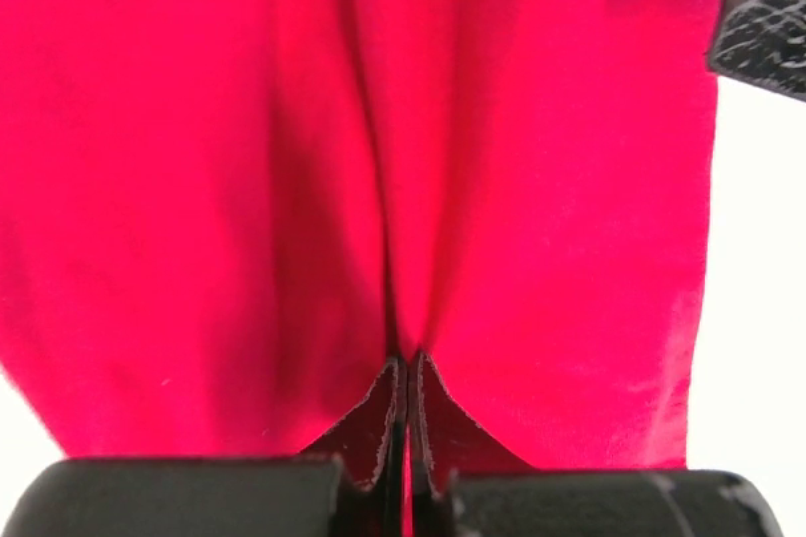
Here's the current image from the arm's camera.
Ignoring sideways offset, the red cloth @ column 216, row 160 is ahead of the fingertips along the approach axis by 0.8 inches.
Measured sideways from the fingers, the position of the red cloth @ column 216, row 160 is 1.7 inches left.
